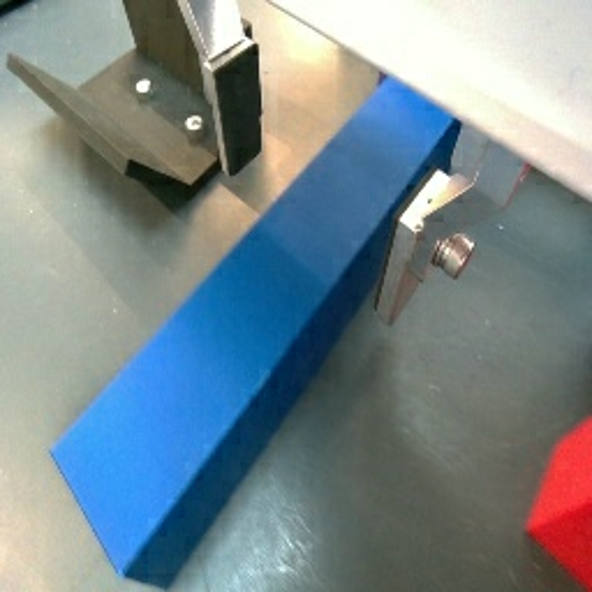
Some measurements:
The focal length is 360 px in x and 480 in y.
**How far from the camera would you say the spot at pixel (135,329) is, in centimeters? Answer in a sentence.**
Along the camera's viewing axis, the spot at pixel (135,329) is 16.4 cm out.

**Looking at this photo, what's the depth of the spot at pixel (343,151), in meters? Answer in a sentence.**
The camera is separated from the spot at pixel (343,151) by 0.154 m.

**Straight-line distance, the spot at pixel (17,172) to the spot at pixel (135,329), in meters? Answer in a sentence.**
The estimated distance from the spot at pixel (135,329) to the spot at pixel (17,172) is 0.129 m.

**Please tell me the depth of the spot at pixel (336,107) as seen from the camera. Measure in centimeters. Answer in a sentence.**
The spot at pixel (336,107) lies at roughly 22.9 cm from the camera.

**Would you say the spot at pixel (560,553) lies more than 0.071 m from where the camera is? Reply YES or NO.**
YES

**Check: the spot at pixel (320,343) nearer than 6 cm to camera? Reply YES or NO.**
NO

